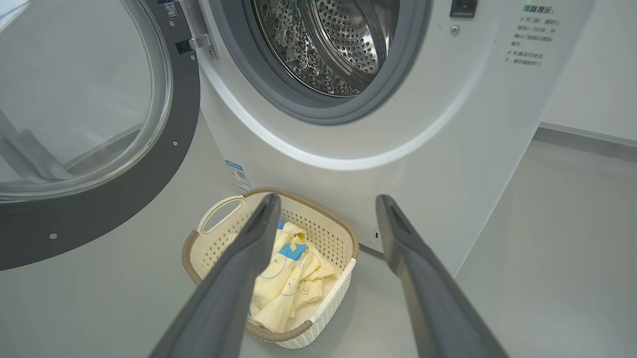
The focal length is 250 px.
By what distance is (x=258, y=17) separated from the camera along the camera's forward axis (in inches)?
16.21

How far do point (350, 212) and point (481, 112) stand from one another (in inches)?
10.94

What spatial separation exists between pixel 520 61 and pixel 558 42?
0.027 meters

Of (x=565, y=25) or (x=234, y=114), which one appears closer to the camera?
(x=565, y=25)

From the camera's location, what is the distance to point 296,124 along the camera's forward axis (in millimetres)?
422

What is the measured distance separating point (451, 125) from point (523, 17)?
0.108 m

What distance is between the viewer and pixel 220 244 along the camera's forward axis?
0.489 meters

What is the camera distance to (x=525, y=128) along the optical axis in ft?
0.763

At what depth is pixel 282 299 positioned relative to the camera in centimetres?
40.3

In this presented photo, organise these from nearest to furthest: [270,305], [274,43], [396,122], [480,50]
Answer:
[480,50], [396,122], [270,305], [274,43]

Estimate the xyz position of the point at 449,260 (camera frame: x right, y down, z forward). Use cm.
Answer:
(21.9, 13.7, 41.1)

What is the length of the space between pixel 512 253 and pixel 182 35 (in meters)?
0.738

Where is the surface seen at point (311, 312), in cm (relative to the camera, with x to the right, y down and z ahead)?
(-1.3, 23.9, 44.1)

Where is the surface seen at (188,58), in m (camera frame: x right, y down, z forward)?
(-0.208, -0.194, 0.390)

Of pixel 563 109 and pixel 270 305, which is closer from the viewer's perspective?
pixel 270 305

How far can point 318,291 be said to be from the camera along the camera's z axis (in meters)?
0.459

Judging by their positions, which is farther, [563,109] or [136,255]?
[563,109]

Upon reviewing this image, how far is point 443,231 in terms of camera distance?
1.232 ft

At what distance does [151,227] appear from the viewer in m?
0.650

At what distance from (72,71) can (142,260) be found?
17.62 inches

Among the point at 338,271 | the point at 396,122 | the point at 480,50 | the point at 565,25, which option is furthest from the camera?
the point at 338,271

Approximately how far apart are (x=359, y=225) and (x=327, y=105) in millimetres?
238

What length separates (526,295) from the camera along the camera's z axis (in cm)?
44.5
